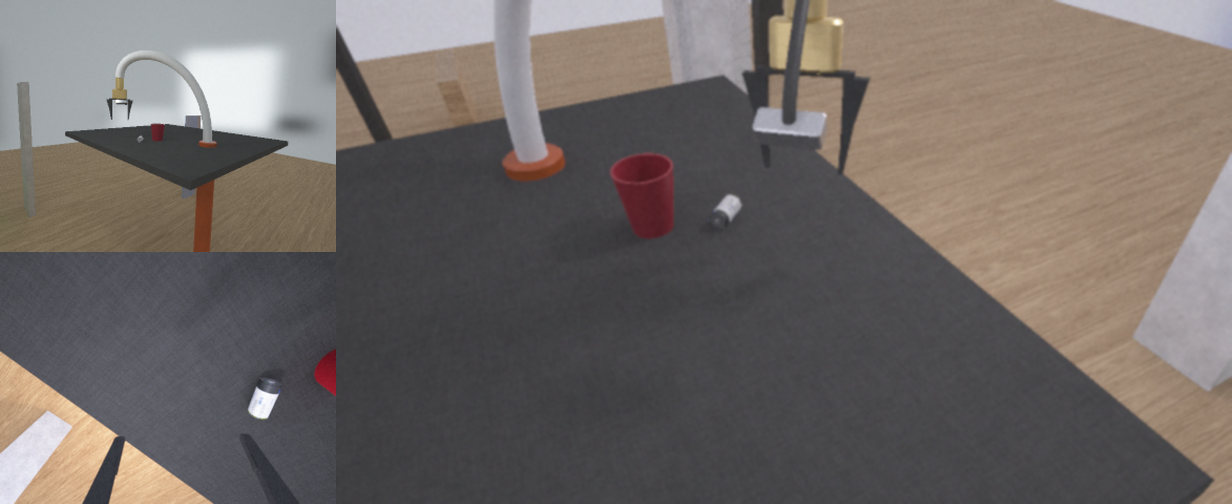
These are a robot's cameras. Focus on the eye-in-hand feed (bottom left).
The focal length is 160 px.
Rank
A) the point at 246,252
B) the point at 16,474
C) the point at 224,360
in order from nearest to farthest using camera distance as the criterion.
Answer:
the point at 246,252
the point at 224,360
the point at 16,474

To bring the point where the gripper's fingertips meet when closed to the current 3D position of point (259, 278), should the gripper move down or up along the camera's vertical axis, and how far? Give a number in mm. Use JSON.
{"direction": "up", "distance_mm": 145}

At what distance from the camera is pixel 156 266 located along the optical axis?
6.35 inches

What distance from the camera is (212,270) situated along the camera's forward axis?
0.162 m

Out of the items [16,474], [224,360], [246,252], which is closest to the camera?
[246,252]

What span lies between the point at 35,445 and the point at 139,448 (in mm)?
1310

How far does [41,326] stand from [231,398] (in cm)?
25.7

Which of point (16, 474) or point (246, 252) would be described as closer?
point (246, 252)

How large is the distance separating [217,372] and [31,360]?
0.792ft

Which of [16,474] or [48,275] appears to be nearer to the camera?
[48,275]

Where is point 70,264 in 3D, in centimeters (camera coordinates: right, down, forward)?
(-9.8, -11.4, 16.1)

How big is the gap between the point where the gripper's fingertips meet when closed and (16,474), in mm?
1397

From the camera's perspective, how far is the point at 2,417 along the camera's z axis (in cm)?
141.8

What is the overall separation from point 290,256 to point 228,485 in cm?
36.8

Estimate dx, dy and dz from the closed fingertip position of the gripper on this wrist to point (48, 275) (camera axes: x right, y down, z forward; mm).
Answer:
(-134, -147, 51)

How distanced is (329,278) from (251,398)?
6.03 inches

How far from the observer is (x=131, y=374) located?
0.214 m

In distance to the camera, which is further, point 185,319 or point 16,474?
point 16,474

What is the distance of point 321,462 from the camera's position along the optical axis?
28.7 cm

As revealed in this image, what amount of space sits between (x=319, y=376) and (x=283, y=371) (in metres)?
0.041

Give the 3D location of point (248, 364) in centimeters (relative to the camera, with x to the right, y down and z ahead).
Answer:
(10.4, -1.7, 20.7)

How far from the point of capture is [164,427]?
25.4 cm

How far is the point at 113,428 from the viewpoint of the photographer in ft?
0.836

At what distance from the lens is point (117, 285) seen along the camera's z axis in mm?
169

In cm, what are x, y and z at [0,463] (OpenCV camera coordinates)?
(-100.5, 51.6, 96.4)

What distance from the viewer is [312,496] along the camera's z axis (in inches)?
13.06

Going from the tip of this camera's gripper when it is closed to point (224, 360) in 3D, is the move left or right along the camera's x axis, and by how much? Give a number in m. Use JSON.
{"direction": "right", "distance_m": 0.061}
